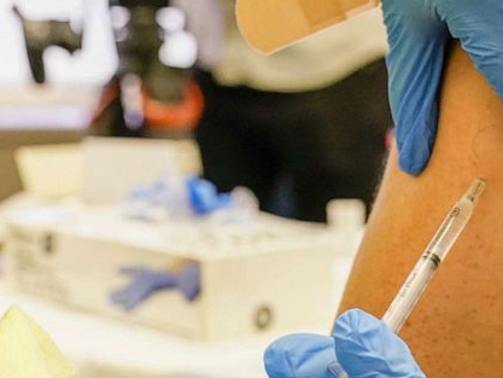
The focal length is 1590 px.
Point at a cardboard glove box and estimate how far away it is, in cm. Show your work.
Pixel: (215, 244)
Edges: (3, 251), (331, 283)
Apparent size = sqrt((331 - 3)^2 + (283 - 251)^2) = 330 px
Physical size ≈ 20.3 cm
Depth = focal length * physical size / apparent size = 1590 * 20.3 / 330 = 97.8 cm
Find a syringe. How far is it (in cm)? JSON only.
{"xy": [411, 290], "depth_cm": 62.5}
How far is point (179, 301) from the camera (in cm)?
94.8
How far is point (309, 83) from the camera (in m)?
1.304
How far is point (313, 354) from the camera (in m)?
0.629
